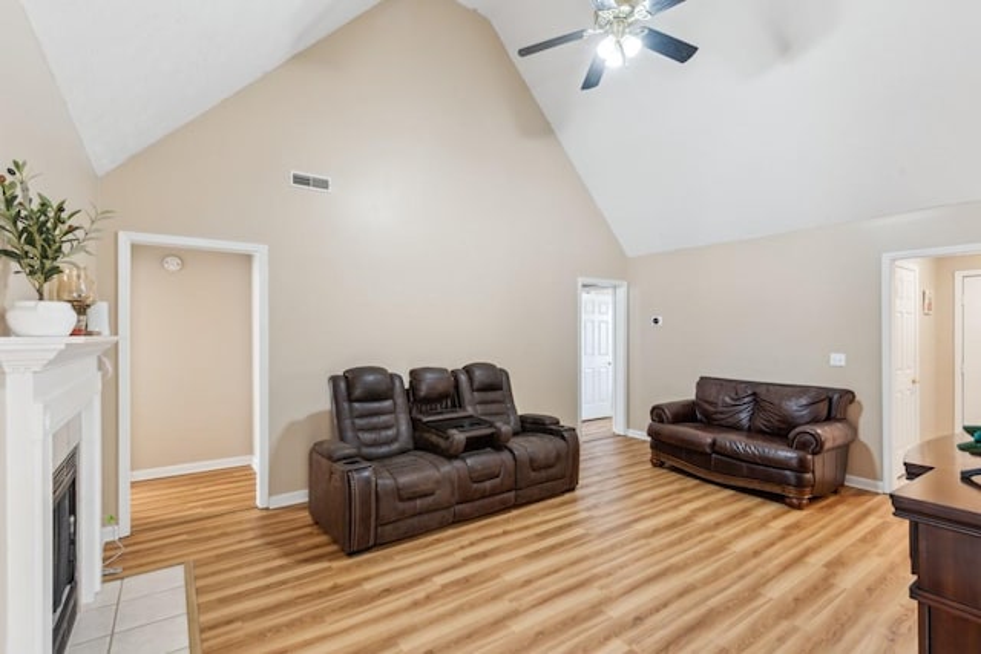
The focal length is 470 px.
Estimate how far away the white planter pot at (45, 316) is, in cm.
145.4
